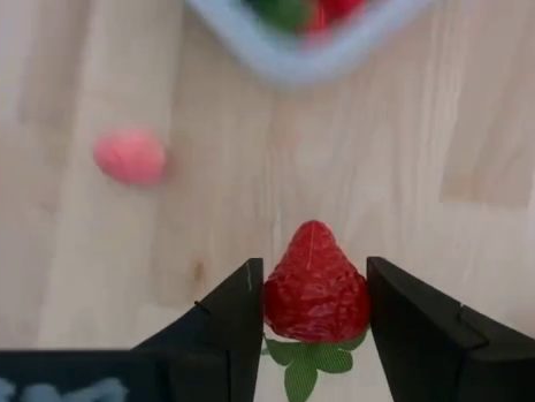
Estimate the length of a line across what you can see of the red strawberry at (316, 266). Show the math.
Actual size ≈ 3.4 cm
Edge pixels: (316, 221), (316, 341)
Size in pixels = 341 - 221 = 120 px
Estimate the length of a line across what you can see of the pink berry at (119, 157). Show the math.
Actual size ≈ 2.8 cm
Edge pixels: (94, 157), (165, 157)
Size in pixels = 165 - 94 = 71 px
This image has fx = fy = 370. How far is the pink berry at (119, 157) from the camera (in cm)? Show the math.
Depth = focal length × actual size / size in pixels = 370 × 2.8 / 71 = 14.6 cm
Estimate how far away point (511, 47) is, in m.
0.179
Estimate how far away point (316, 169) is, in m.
0.175
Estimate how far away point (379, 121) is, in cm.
17.6
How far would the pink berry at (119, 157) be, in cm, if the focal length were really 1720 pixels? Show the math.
Depth = focal length × actual size / size in pixels = 1720 × 2.8 / 71 = 67.8 cm
